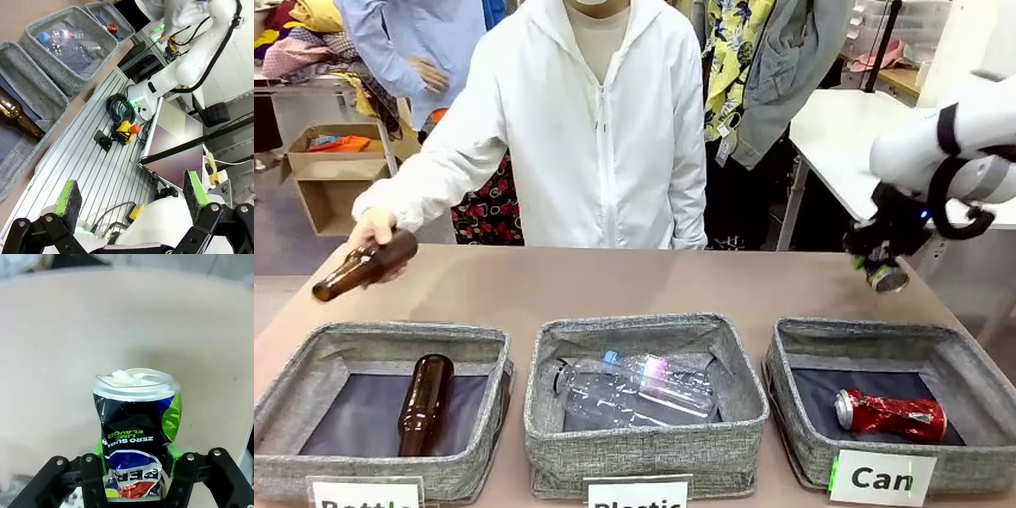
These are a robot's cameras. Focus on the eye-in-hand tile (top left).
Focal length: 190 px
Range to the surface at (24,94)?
About 15.7 inches
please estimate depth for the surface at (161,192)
About 33.5 inches
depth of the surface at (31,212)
About 16.8 inches
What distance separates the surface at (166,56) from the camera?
About 70.7 inches
